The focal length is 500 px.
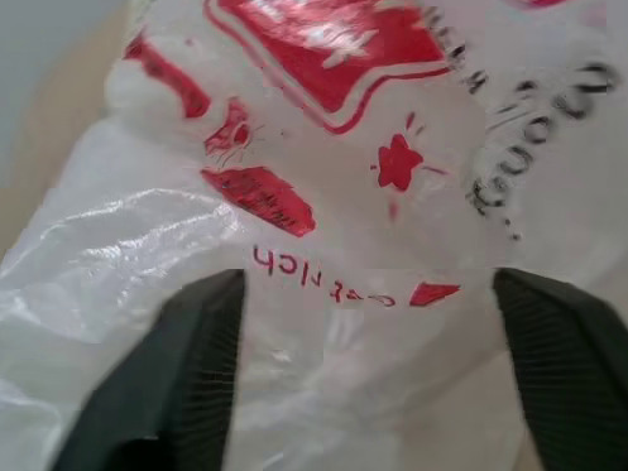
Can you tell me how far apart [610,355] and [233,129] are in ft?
0.405

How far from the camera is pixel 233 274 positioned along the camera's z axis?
0.310 ft

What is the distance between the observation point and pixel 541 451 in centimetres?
8.2

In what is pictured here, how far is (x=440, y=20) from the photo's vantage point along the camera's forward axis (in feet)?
0.491

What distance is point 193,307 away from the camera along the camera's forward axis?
0.253 ft

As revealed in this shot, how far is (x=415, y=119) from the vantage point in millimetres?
148

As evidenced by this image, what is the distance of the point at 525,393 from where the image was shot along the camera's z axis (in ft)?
0.289

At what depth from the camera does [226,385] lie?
0.271 feet

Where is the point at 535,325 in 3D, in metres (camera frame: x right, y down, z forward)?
(0.038, 0.015, 0.084)

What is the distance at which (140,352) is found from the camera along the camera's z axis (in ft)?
0.224

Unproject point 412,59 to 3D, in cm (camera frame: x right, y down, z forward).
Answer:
(3.0, -5.3, 15.2)

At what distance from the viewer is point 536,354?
3.30 inches

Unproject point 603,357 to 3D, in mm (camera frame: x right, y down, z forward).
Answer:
(39, 17, 66)
